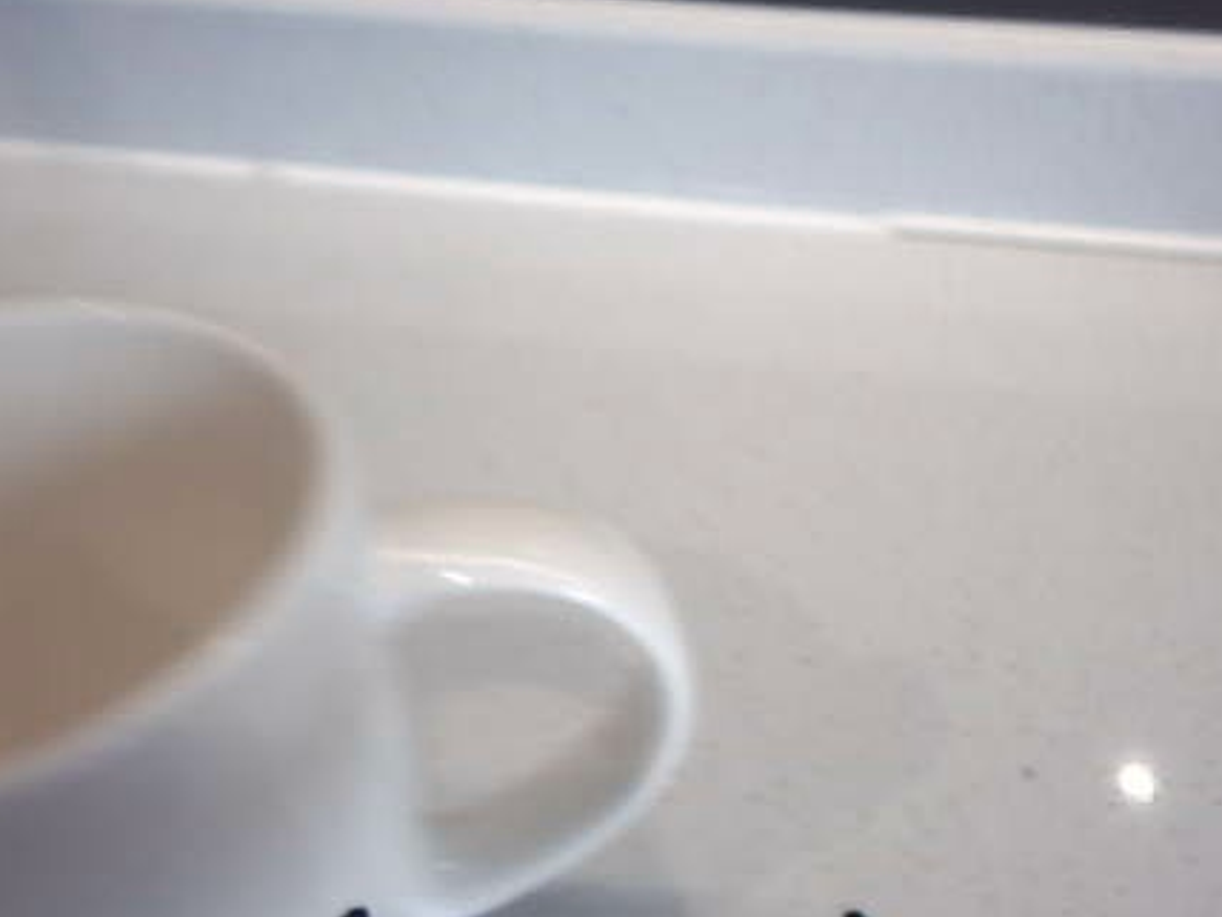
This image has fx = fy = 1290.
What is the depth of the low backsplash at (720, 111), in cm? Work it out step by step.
Physical span ~ 5.6 cm
Edge pixels: (712, 206), (729, 10)
Span in pixels = sqrt((729 - 712)**2 + (206 - 10)**2) = 197 px
Distance from the camera = focal length * physical span / span in pixels = 1290 * 5.6 / 197 = 36.7 cm
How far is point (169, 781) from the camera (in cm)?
12.6
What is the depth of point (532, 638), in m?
0.251
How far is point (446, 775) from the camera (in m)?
0.226
